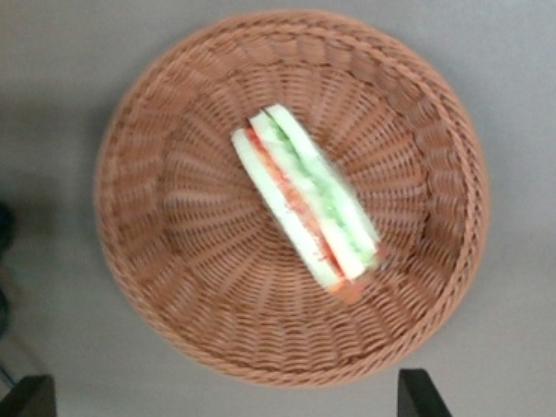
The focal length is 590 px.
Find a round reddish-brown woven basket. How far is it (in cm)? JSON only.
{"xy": [166, 252], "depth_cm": 48.6}
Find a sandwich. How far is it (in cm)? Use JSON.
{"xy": [305, 200], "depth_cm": 39.4}
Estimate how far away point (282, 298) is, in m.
0.49
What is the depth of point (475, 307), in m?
0.51
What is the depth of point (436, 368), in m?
0.52
